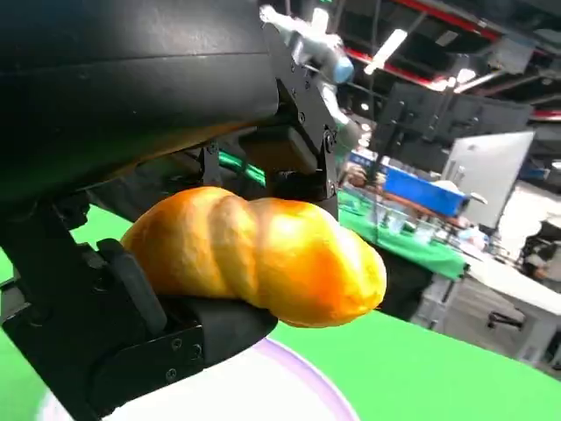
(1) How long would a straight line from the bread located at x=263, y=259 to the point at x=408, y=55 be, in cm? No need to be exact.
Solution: 515 centimeters
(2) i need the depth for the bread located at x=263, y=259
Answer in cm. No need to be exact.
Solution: 11 centimeters
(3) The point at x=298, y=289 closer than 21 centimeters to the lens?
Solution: Yes
